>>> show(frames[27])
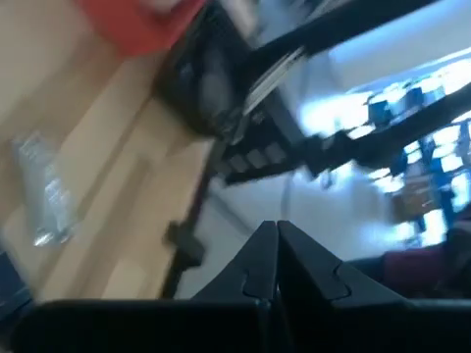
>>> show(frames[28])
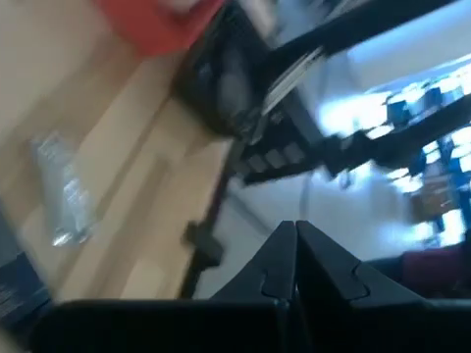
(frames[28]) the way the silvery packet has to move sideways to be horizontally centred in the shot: right.
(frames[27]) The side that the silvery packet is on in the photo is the left.
